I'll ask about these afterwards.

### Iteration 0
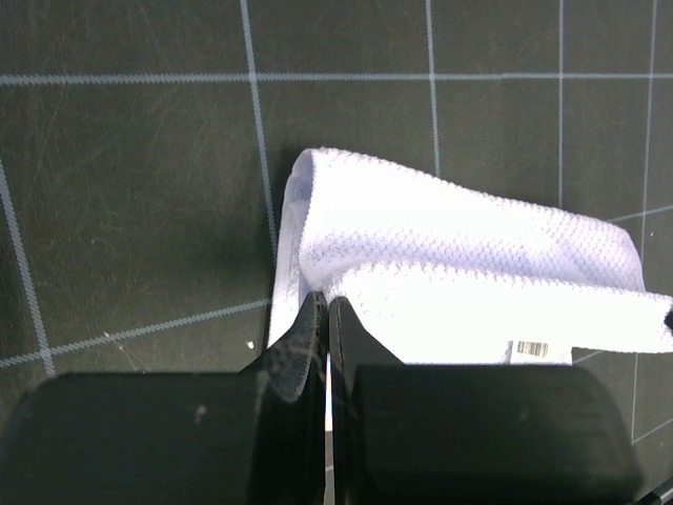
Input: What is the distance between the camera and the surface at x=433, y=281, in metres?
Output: 0.188
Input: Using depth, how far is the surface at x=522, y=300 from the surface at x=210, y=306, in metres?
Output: 0.157
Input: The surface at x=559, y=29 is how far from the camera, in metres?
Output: 0.272
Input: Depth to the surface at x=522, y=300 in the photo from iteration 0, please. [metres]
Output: 0.212

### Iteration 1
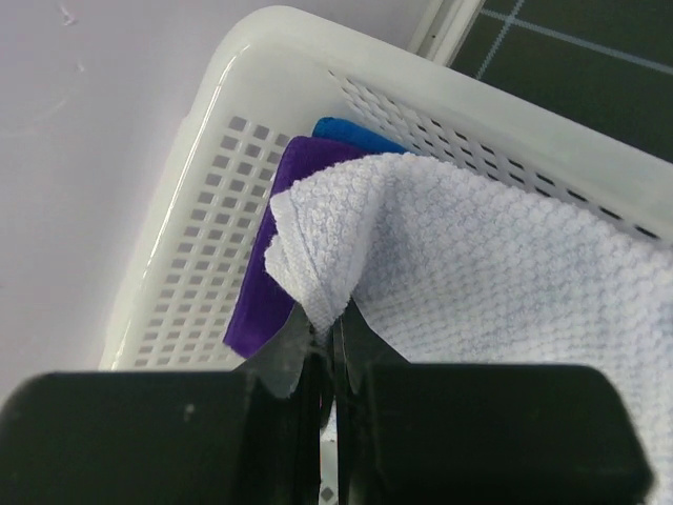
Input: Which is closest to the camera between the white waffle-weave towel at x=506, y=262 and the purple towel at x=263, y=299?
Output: white waffle-weave towel
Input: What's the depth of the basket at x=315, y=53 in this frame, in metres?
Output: 0.160
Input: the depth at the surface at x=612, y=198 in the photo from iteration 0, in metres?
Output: 0.321
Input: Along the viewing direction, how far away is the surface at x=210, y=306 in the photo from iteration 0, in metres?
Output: 0.198
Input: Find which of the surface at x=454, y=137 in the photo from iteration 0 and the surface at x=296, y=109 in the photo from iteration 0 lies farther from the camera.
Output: surface at x=454, y=137 in the photo from iteration 0
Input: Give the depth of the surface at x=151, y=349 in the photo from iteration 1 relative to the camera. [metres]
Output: 0.249
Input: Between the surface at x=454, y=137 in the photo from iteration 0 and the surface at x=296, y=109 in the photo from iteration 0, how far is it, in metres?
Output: 0.101
